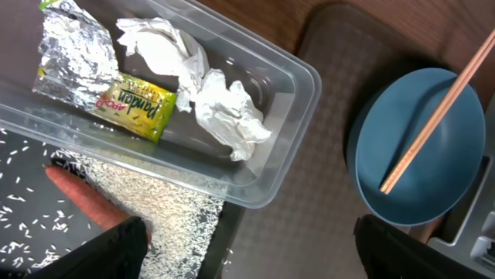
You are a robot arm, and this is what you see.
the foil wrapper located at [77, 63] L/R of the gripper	left
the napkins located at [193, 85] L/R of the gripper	left
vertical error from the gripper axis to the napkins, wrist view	up 11 millimetres
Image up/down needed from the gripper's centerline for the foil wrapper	up
